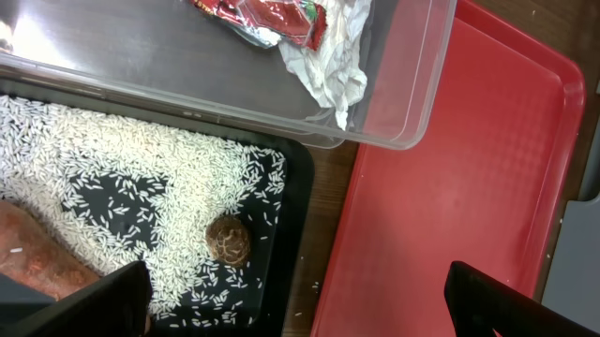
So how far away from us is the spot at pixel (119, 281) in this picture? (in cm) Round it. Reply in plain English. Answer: It's 8 cm away.
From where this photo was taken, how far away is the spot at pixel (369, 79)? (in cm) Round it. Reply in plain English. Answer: Looks like 28 cm.
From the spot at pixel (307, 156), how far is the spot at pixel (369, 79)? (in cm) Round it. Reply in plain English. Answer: The distance is about 9 cm.
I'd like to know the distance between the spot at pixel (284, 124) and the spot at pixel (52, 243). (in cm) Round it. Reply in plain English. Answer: Straight line: 19 cm.
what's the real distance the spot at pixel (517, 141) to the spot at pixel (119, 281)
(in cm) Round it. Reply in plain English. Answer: They're about 43 cm apart.
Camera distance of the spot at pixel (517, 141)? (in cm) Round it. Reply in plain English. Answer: 37 cm, roughly.
